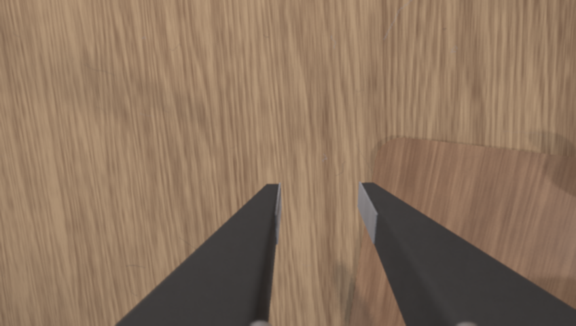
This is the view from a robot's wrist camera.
Operator: Point (0, 32) is how far from the camera?
Robot: 21.7 centimetres
Operator: Has point (374, 104) got more than 30 centimetres of space between it and the camera? Answer yes or no.
Robot: no
Operator: Find the distance between point (505, 258) and the camera.
Robot: 17.2 centimetres
Operator: For point (119, 286) and point (351, 23), which is farther from the camera?
Robot: point (119, 286)
Operator: What's the camera depth reading for point (172, 20)?
Robot: 19.2 centimetres
Operator: Point (555, 287) is how far from the camera?
Robot: 16.9 centimetres
